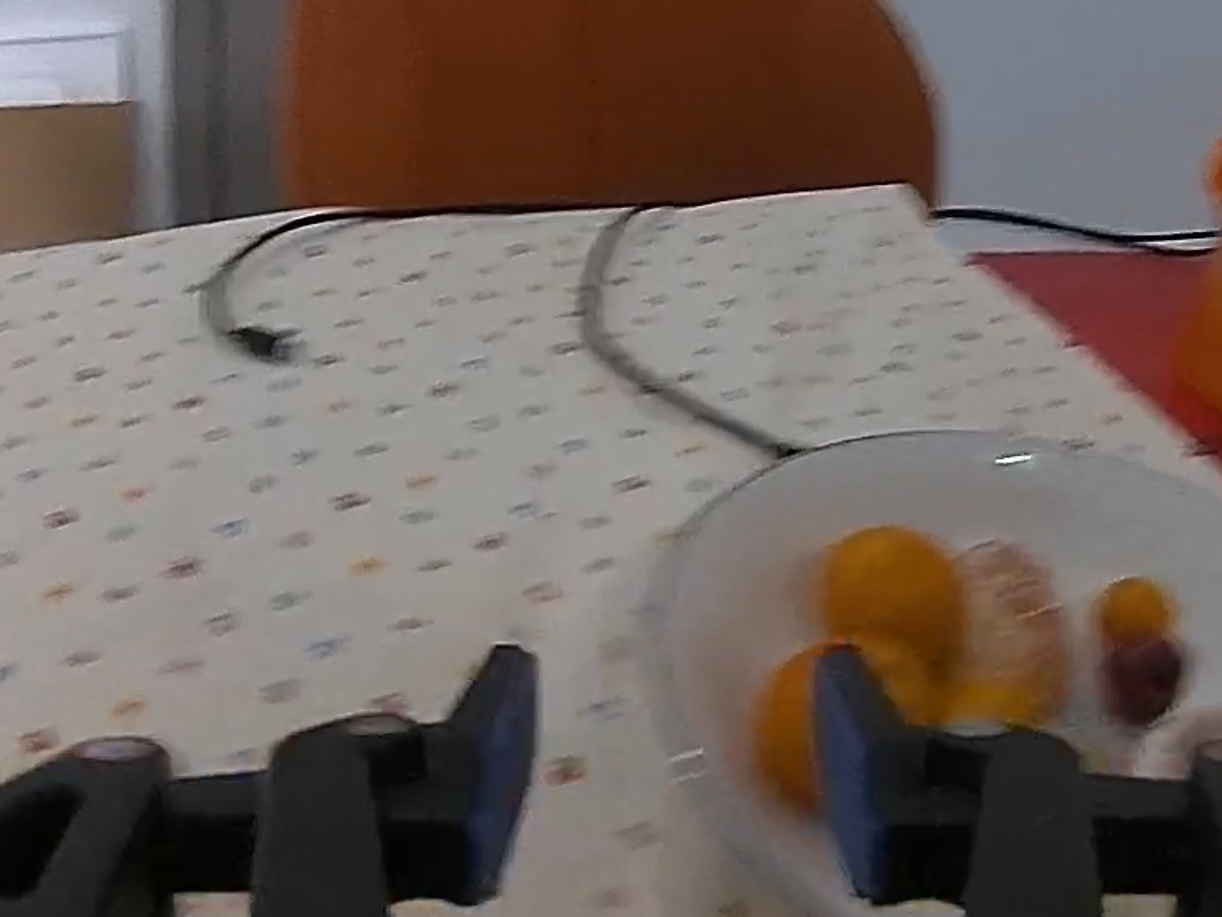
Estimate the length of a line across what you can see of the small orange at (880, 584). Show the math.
True span ≈ 3.9 cm
Edges: (821, 564), (962, 613)
Apparent span = √((962 - 821)² + (613 - 564)²) = 149 px
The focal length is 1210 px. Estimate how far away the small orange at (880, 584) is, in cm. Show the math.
Depth = focal length · true span / apparent span = 1210 · 3.9 / 149 = 31.7 cm
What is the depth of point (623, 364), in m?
0.443
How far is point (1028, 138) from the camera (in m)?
1.313
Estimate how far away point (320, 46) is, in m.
0.554
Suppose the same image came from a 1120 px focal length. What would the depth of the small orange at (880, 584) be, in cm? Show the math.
Depth = focal length · true span / apparent span = 1120 · 3.9 / 149 = 29.3 cm
